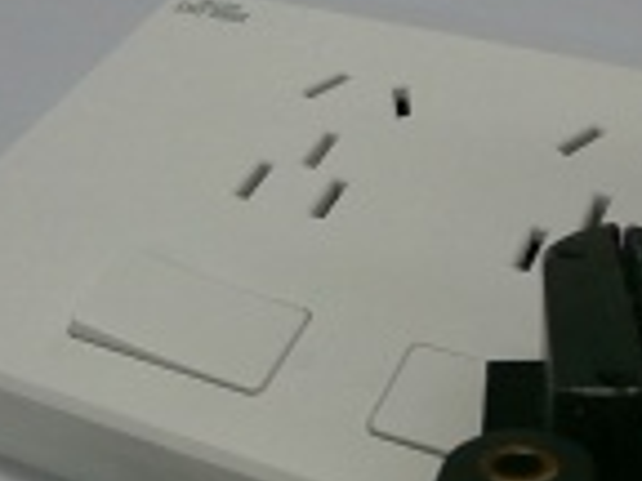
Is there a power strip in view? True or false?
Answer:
True.
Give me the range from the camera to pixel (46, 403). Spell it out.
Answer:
One hundred thirty-two millimetres.
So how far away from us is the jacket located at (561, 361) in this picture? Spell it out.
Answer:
Not in the image.
